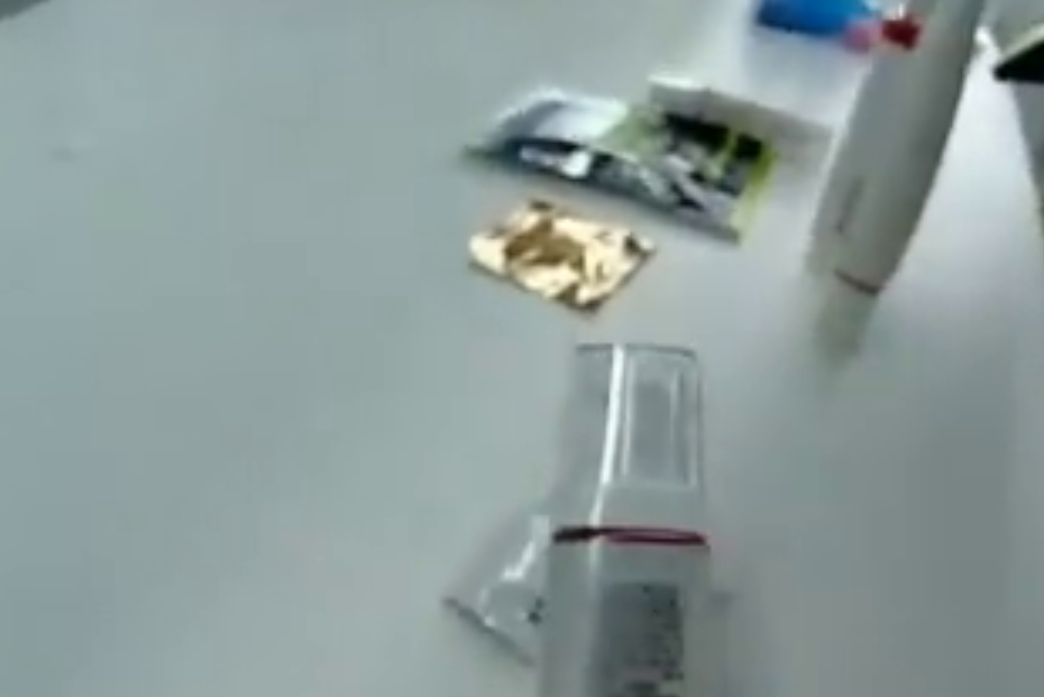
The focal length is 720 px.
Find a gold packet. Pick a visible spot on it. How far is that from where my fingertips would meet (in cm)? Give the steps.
Where the fingertips would meet: at (579, 694), depth ~ 12.4 cm
Gold packet: at (570, 260), depth ~ 30.5 cm
Forward = object depth - fingertip depth = 30.5 - 12.4 = 18.1 cm
Right of the fingertips ~ -0.7 cm
Down from the fingertips ~ -11.9 cm
Total distance = sqrt(forward**2 + right**2 + down**2) = sqrt(18.1**2 + (-0.7)**2 + (-11.9)**2) = 21.7 cm
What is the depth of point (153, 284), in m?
0.262
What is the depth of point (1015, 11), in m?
1.672
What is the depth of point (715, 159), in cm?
39.0
